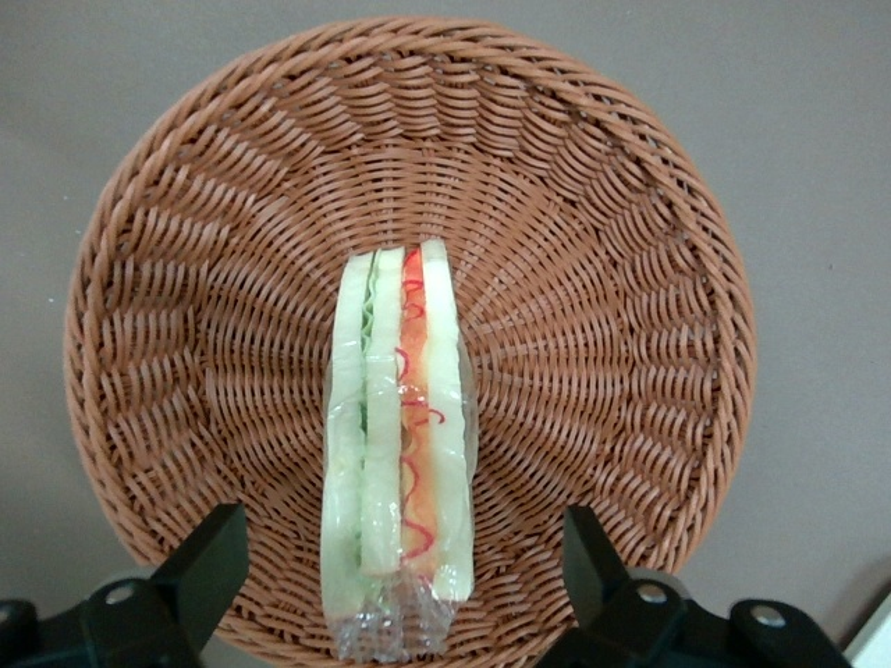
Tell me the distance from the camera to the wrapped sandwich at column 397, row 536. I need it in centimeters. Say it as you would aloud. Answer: Seventeen centimetres.
